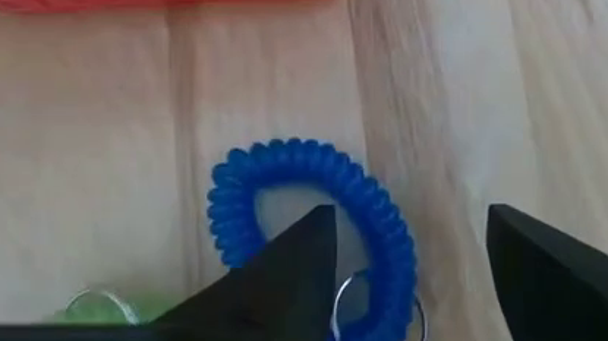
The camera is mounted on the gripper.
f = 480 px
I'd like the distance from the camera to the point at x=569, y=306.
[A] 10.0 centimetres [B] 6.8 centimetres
[B] 6.8 centimetres
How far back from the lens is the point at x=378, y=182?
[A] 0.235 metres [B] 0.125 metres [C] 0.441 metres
[B] 0.125 metres
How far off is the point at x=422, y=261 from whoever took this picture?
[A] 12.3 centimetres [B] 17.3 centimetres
[A] 12.3 centimetres
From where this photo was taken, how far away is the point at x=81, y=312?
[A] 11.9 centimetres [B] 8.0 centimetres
[A] 11.9 centimetres
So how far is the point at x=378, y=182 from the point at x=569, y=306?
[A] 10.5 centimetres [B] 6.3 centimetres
[B] 6.3 centimetres
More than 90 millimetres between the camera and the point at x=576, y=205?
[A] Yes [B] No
[A] Yes
